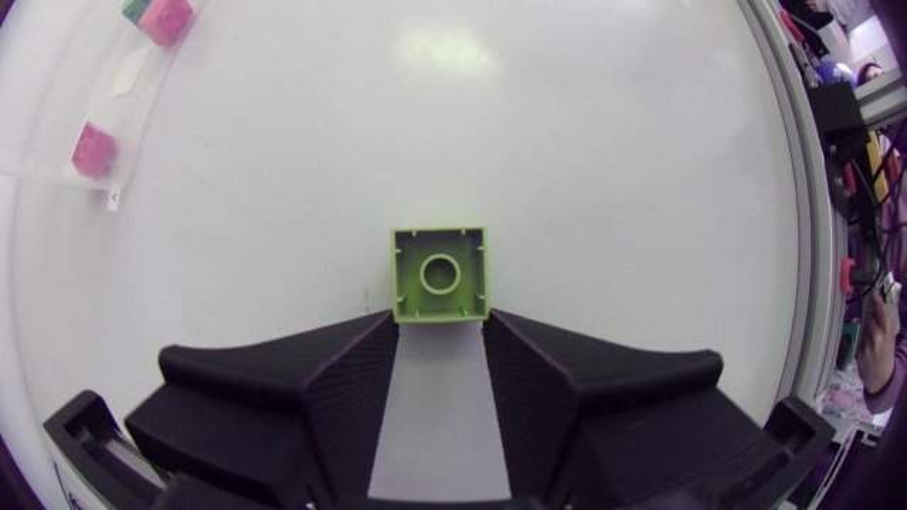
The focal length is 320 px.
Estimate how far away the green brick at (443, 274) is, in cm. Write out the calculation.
Physical span ≈ 3.1 cm
Endpoints: (393, 274), (485, 274)
Span in pixels = 485 - 393 = 92 px
Distance = focal length * physical span / span in pixels = 320 * 3.1 / 92 = 10.8 cm
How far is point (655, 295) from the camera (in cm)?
12.7
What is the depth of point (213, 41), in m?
0.13
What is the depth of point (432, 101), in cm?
13.2
